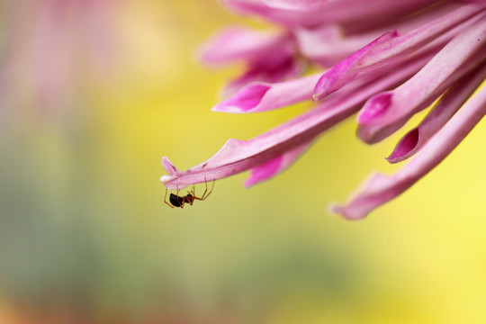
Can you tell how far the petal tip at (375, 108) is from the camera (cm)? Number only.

10.0

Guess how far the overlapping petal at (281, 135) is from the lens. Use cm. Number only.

10.5

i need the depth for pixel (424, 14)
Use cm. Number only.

11.7

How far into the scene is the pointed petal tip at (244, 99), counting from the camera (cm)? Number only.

10.8

